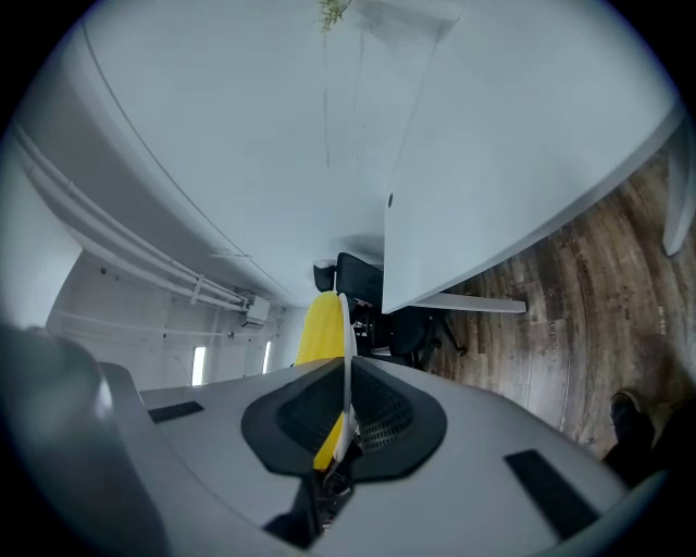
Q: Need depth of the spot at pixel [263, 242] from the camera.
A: 1524 mm.
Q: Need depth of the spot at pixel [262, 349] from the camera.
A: 4104 mm.
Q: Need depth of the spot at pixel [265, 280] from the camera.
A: 2795 mm.
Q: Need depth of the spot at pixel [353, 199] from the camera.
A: 920 mm.
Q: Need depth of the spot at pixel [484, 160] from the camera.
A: 166 mm.
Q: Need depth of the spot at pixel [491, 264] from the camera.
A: 178 mm.
